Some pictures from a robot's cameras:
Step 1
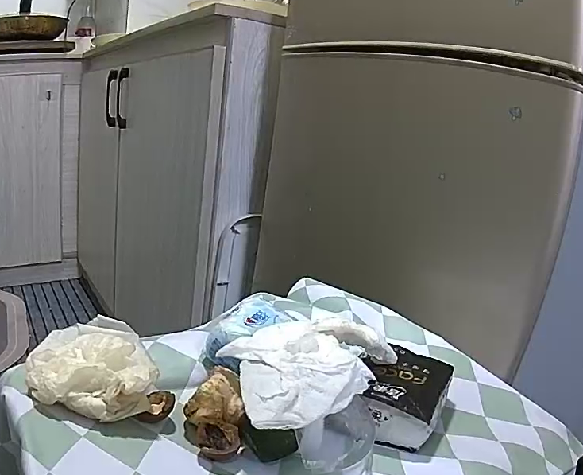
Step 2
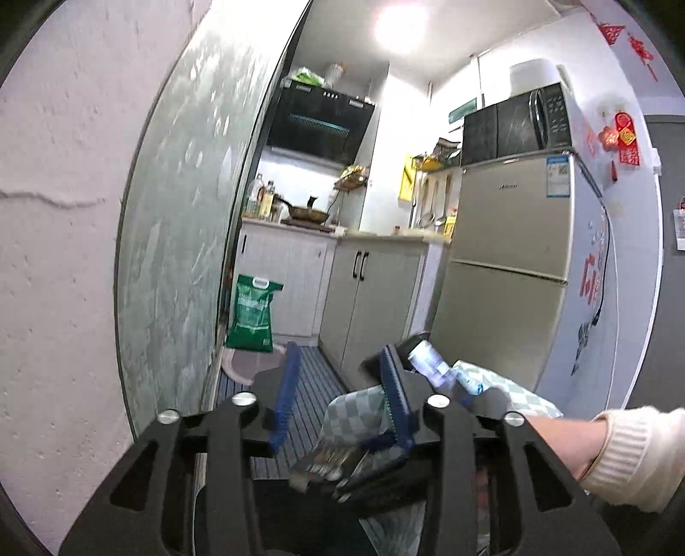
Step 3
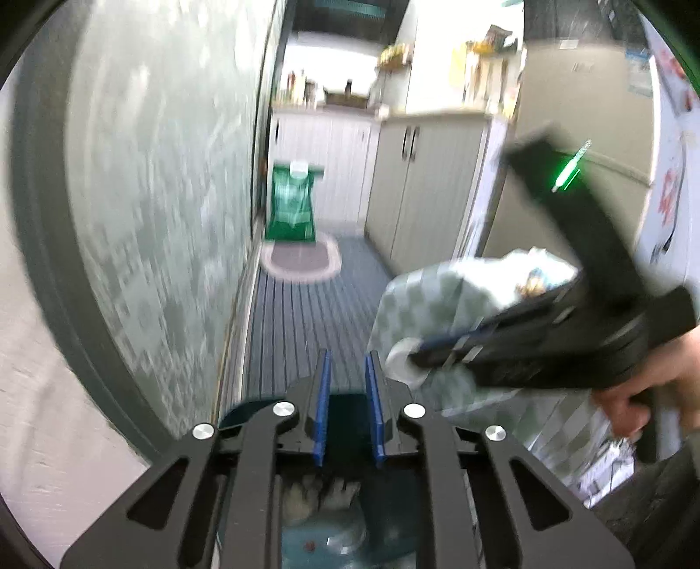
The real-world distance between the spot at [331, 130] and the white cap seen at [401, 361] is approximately 139.9 cm.
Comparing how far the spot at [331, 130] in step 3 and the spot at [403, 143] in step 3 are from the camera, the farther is the spot at [331, 130] in step 3.
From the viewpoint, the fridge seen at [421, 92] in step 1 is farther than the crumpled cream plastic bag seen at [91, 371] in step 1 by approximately 23.8 cm.
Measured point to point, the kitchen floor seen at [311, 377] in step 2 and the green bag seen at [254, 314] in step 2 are 47.4 cm apart.
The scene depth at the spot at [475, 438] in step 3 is 7.2 cm.
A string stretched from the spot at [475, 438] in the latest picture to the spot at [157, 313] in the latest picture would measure 27.5 cm.
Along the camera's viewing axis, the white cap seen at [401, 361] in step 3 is 18.3 cm out.
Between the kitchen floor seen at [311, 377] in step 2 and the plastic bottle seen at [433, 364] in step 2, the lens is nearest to the plastic bottle.
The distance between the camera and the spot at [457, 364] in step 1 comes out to 30.8 cm.
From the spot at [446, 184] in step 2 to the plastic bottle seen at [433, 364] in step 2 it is 153.6 cm.
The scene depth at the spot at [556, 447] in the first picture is 23.3 cm.
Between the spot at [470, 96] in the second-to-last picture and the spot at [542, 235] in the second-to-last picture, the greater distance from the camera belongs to the spot at [470, 96] in the second-to-last picture.
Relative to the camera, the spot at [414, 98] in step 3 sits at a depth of 120.9 cm.
